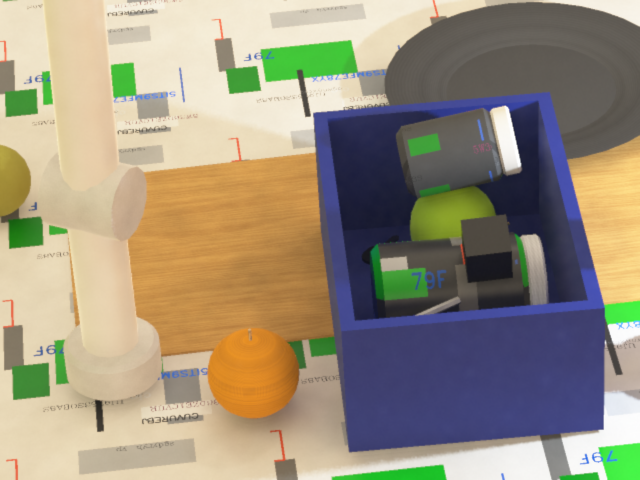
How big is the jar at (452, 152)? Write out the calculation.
Real span ≈ 9.4 cm
Edge pixels: (401, 164), (514, 138)
Span in pixels = √((514 - 401)² + (164 - 138)²) = 116 px
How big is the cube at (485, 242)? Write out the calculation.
Real span ≈ 5.0 cm
Edge pixels: (483, 217), (490, 279)
Span in pixels = √((490 - 483)² + (279 - 217)²) = 62 px
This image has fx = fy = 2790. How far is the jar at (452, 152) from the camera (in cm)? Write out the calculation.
Depth = focal length × real span / span in pixels = 2790 × 9.4 / 116 = 226.1 cm
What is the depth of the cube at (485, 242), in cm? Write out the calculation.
Depth = focal length × real span / span in pixels = 2790 × 5.0 / 62 = 225.0 cm
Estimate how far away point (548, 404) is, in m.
2.16
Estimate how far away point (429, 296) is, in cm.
220.9
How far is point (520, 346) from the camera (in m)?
2.13
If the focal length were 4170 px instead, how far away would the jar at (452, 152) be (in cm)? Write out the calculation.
Depth = focal length × real span / span in pixels = 4170 × 9.4 / 116 = 337.9 cm
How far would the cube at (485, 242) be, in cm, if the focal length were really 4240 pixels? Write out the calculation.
Depth = focal length × real span / span in pixels = 4240 × 5.0 / 62 = 341.9 cm
